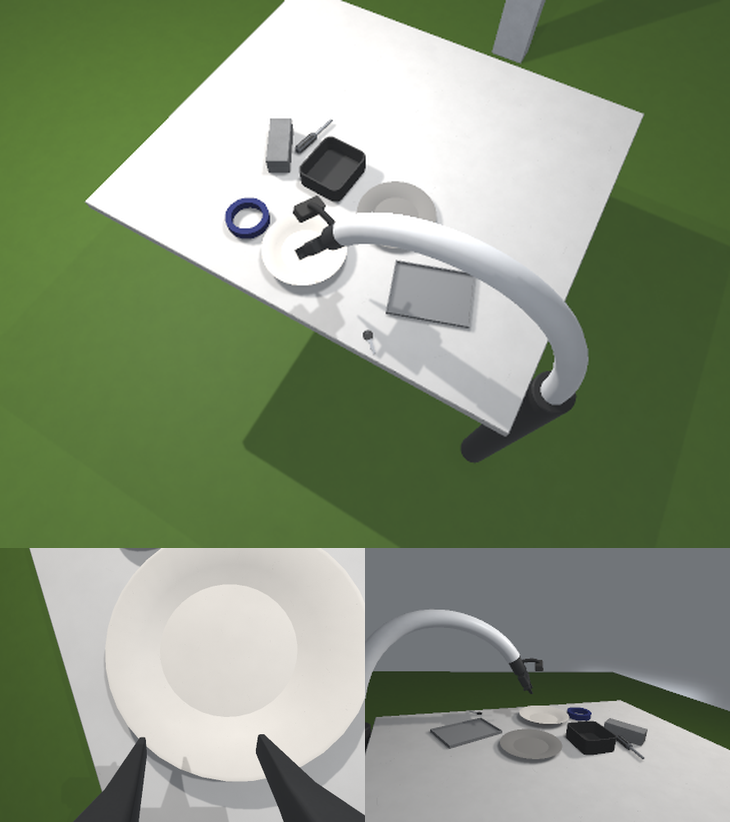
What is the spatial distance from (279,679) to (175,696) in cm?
8.6

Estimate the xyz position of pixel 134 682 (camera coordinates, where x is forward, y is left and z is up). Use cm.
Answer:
(20.4, 4.1, 0.3)

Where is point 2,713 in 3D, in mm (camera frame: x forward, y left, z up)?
(1249, 948, -148)

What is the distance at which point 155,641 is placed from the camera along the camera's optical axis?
211 millimetres

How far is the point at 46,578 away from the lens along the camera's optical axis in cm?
24.5

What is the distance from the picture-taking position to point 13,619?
126.6cm

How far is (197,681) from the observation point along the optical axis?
8.03 inches

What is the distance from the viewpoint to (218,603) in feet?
0.665

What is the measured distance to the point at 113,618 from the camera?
0.658 feet

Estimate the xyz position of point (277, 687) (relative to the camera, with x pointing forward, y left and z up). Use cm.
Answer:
(19.1, -7.6, -0.1)

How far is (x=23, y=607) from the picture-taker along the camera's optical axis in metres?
1.257

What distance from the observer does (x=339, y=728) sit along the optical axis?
0.164m

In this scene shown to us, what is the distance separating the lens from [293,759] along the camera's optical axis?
0.170m
